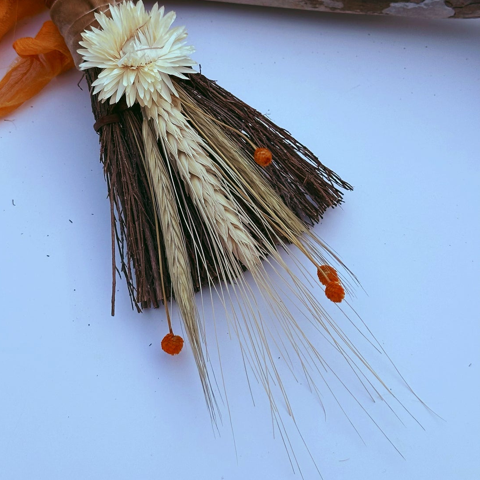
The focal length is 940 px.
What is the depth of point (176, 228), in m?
0.35
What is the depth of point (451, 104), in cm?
40.3
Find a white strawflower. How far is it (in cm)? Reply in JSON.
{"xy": [136, 53], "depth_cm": 36.1}
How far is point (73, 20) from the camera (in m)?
0.39
